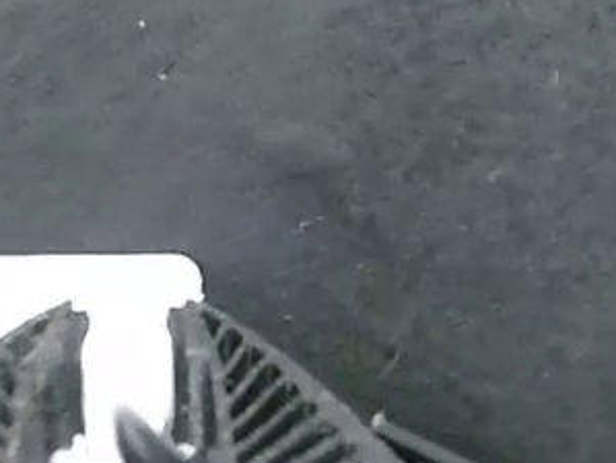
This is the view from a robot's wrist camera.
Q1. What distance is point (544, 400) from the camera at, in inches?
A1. 5.4 in

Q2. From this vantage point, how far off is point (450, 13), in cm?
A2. 13.7 cm

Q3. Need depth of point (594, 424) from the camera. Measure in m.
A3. 0.139 m

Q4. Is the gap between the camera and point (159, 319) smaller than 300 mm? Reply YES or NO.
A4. YES

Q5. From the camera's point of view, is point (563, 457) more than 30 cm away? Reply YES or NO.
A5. NO

